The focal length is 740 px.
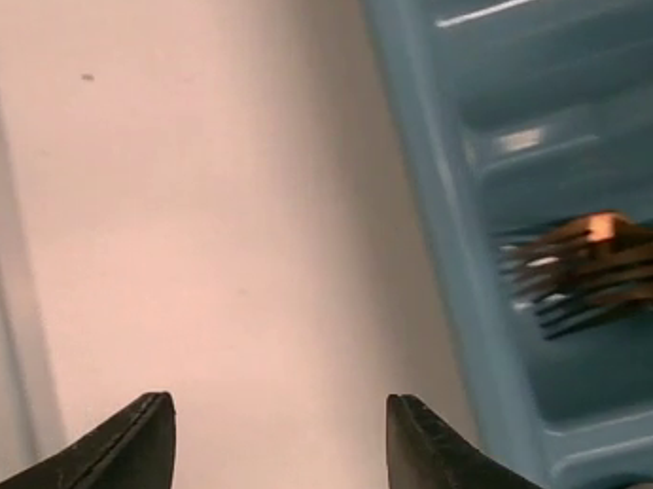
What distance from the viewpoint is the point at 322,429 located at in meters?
0.35

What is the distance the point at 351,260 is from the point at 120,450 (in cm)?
24.7

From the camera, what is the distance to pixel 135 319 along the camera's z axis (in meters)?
0.36

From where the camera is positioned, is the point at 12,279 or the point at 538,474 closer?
the point at 538,474

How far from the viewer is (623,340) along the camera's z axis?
1.079ft

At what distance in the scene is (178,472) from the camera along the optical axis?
1.153 ft

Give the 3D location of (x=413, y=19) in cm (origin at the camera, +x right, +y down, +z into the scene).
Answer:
(2.9, -7.5, 26.1)

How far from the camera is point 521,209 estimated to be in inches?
12.65

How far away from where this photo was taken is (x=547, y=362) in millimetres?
333

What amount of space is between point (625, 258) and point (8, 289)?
299 millimetres

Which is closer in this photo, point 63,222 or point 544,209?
point 544,209

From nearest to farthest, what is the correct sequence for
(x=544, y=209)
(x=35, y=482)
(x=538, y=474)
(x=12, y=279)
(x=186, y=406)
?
(x=35, y=482) < (x=538, y=474) < (x=544, y=209) < (x=186, y=406) < (x=12, y=279)

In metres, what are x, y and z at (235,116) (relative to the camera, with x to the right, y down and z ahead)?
(-0.043, -0.059, 0.356)

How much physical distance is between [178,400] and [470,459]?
0.27 m

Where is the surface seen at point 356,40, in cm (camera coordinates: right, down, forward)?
(1.4, -9.2, 35.3)

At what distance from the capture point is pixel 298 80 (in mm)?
355

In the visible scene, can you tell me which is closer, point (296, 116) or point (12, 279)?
point (296, 116)

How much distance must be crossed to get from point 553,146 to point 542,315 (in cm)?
7.3

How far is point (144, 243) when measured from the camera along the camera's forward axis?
0.36 meters

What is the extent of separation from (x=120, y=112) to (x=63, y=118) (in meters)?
0.03

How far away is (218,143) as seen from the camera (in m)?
0.36

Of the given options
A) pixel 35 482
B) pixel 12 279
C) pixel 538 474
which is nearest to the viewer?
pixel 35 482

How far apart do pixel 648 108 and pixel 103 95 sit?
0.810 feet
